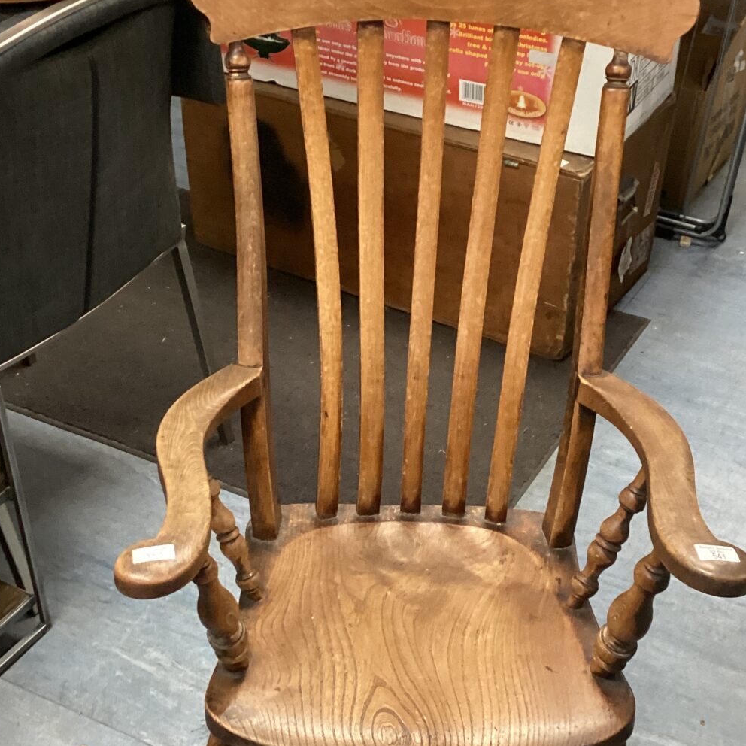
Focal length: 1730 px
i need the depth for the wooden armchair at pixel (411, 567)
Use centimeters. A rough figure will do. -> I'd say 194cm.
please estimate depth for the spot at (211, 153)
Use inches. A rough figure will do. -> I'd estimate 116in.
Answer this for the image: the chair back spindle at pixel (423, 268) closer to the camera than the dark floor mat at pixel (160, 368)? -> yes
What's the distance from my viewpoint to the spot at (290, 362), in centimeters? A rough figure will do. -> Looks like 276cm.
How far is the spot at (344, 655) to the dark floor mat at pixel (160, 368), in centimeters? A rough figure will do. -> 104cm
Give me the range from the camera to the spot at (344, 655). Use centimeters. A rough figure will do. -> Its depth is about 182cm.
